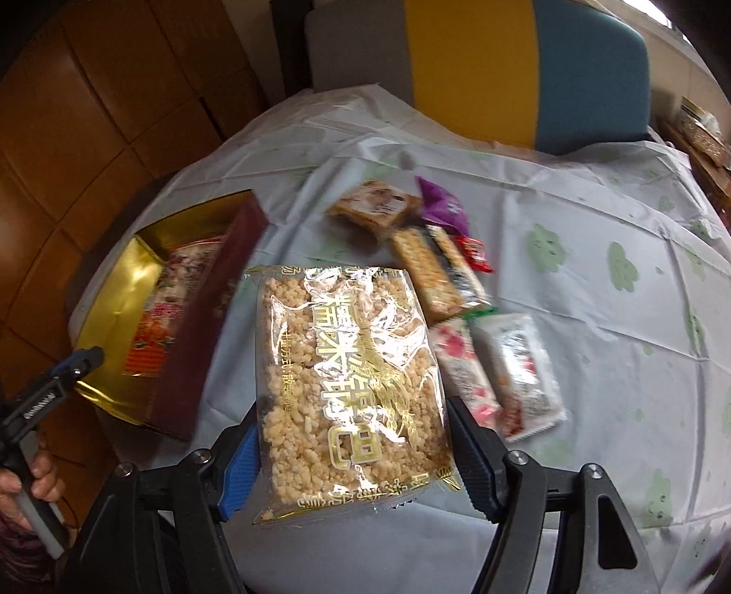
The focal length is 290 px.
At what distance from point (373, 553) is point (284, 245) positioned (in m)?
0.289

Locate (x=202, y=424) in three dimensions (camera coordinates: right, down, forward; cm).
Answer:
(-13.8, 10.5, 19.6)

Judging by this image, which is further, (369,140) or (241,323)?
(369,140)

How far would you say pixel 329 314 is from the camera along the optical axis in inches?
4.34

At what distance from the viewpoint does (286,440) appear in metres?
0.086

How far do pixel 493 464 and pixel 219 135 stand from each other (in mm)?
1415

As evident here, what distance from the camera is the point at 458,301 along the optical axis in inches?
7.65

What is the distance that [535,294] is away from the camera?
0.213 metres

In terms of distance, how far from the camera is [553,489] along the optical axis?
54 millimetres

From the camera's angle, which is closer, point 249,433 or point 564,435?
point 249,433

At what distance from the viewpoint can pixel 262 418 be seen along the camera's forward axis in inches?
3.47

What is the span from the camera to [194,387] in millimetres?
205

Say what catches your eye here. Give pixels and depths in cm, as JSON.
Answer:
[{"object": "small red candy", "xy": [475, 252], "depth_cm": 23.1}, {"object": "floral packet", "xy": [463, 364], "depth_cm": 17.1}, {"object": "white tablecloth", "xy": [598, 322], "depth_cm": 18.6}, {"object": "purple packet", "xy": [442, 206], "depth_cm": 23.9}, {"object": "white packet", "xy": [524, 369], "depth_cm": 17.0}]

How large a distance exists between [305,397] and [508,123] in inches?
35.00

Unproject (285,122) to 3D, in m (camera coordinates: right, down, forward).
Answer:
(-0.191, -0.431, 0.589)

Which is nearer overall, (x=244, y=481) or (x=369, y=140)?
(x=244, y=481)

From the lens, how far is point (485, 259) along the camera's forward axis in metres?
0.241

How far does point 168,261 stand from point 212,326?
150 millimetres
